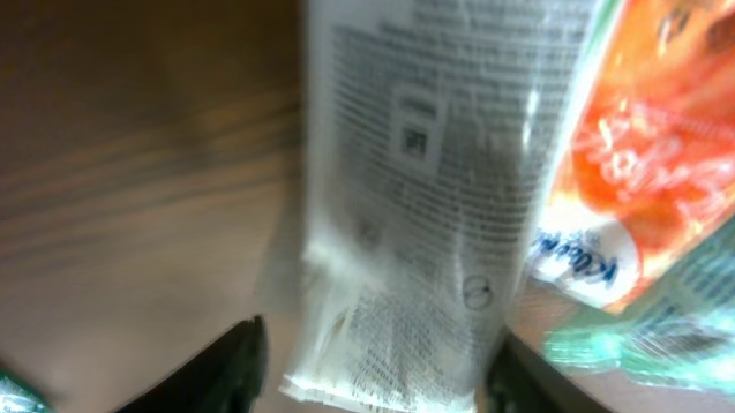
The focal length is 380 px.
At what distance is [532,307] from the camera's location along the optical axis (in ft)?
0.456

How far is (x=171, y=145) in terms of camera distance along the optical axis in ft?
0.406

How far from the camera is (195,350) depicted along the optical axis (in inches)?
7.87

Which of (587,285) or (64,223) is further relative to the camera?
(64,223)

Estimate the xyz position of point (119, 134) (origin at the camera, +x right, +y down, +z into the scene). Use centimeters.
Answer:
(-8.4, -2.4, 12.4)

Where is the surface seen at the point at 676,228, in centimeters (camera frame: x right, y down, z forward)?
(8.6, 0.6, 10.4)

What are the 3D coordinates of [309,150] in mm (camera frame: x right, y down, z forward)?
(-18, -17, 115)

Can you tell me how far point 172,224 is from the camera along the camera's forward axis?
0.146 m

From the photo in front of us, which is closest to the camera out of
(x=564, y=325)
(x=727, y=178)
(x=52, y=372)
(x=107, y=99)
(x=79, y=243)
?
(x=727, y=178)

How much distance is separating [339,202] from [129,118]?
7.3 centimetres

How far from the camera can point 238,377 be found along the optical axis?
7.7 centimetres

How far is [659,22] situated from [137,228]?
0.583 ft

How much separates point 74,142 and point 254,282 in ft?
0.272

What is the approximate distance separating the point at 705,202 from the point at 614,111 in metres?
0.037

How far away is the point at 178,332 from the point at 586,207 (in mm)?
194

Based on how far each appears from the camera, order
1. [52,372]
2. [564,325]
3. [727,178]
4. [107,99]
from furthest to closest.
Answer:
[52,372], [564,325], [107,99], [727,178]

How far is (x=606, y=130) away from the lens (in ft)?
0.307

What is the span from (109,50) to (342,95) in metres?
0.070

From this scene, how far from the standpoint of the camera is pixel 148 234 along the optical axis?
0.152m

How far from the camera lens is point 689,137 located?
0.090m

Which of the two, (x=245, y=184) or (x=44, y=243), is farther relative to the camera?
(x=44, y=243)

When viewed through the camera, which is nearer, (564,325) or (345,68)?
(345,68)

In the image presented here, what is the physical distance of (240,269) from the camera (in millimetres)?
155
